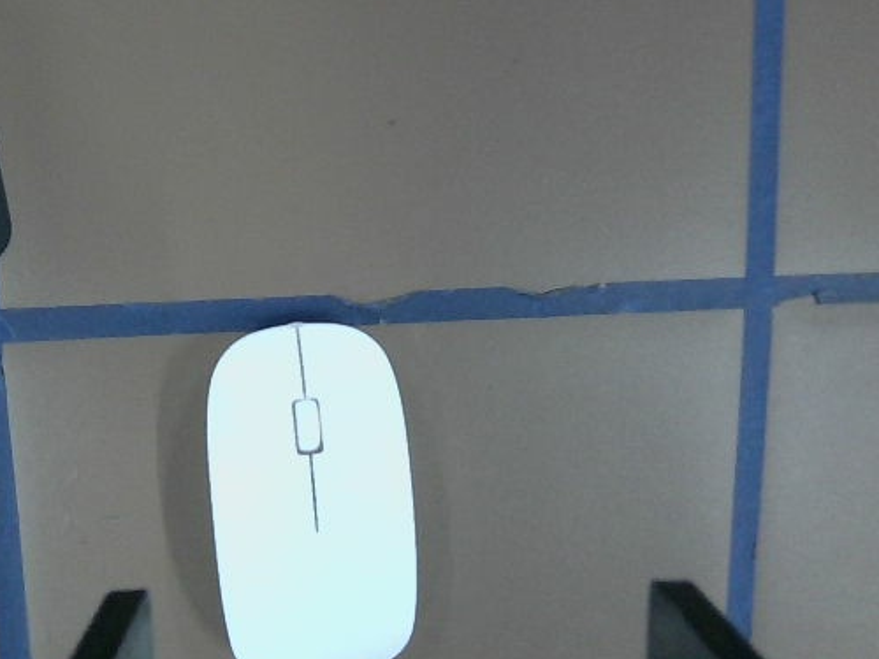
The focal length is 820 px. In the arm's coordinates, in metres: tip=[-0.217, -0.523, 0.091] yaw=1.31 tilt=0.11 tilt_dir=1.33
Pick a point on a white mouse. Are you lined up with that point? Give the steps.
White mouse: at (305, 433)
Spot straight below the gripper: (347, 484)
Offset right in the image: about -0.011 m
Offset up in the image: about 0.016 m
Image right, in the arm's axes = (cos(yaw), sin(yaw)) = (cos(1.31), sin(1.31)) = (0.258, 0.966)
Image up, in the arm's axes = (-sin(yaw), cos(yaw)) = (-0.966, 0.258)
Move = offset right * image right + offset up * image up = -0.011 * (0.258, 0.966) + 0.016 * (-0.966, 0.258) = (-0.018, -0.006) m
Goal = tip + move = (-0.217, -0.523) + (-0.018, -0.006) = (-0.235, -0.529) m
Distance to move = sqrt((-0.018)^2 + (-0.006)^2) = 0.019 m
Lined up (within 0.02 m)? 0.019 < 0.02, so yes
